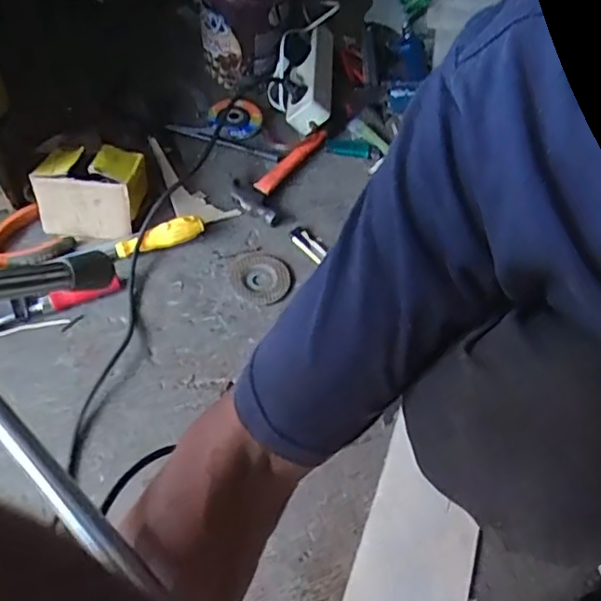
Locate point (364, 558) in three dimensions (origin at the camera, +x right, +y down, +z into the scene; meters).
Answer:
(0.059, 0.239, 0.563)

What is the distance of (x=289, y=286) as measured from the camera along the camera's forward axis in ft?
2.451

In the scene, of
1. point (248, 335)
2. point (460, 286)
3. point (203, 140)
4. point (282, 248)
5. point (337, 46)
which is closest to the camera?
point (460, 286)

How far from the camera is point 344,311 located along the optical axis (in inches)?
11.44

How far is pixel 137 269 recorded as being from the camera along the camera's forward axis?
743 mm

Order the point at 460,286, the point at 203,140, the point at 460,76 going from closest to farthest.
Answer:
1. the point at 460,76
2. the point at 460,286
3. the point at 203,140

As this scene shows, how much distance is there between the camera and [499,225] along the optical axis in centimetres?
24.4

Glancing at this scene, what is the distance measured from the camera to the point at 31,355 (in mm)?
667

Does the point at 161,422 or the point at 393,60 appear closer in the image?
the point at 161,422

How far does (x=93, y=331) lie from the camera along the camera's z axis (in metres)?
0.690

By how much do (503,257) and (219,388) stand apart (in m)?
0.460

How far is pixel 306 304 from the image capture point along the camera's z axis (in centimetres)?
31.5

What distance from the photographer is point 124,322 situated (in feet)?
2.299

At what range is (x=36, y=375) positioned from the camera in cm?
64.8

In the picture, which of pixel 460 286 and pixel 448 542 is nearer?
pixel 460 286

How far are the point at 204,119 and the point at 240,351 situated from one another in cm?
43.3

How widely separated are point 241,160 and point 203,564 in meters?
0.651

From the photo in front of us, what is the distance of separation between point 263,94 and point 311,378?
0.778 metres

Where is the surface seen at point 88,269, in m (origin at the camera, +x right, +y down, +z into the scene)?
(-0.164, -0.024, 0.470)

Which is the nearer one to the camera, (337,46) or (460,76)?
(460,76)

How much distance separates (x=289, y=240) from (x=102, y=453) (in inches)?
13.63

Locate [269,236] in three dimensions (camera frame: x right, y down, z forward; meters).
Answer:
(-0.041, -0.083, 0.793)

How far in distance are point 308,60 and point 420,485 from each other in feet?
2.183
